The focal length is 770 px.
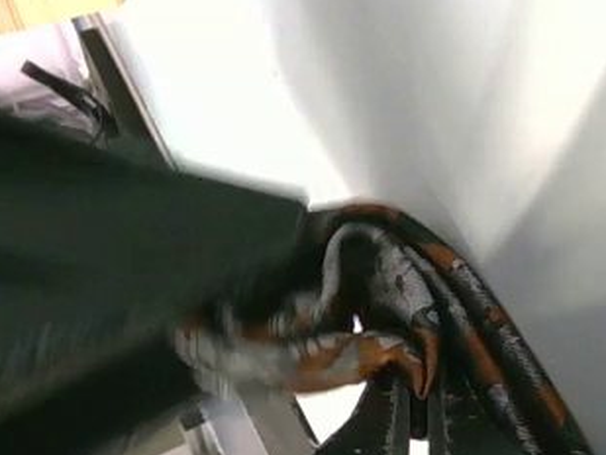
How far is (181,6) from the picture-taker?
261 mm

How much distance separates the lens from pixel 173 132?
1.183ft

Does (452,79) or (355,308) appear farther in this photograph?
(355,308)

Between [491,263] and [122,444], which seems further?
[122,444]

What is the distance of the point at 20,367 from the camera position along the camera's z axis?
0.389 feet

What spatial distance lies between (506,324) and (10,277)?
7.8cm

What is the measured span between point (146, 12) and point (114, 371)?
0.647ft

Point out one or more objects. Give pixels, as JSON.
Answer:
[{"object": "tie", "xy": [487, 350]}]

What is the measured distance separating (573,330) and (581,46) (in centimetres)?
4.2

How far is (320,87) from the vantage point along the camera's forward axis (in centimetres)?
16.8

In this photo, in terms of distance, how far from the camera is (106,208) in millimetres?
131

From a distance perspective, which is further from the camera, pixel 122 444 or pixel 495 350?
pixel 122 444

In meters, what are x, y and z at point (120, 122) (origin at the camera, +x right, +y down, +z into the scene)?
(-0.097, -0.056, 0.442)

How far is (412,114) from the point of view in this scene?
132mm

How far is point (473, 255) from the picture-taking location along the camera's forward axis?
12.8cm

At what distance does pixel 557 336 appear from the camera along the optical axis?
0.111 meters

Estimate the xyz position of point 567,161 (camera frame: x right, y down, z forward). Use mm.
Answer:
(34, -9, 95)

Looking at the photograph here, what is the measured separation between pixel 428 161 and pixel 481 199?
16 mm
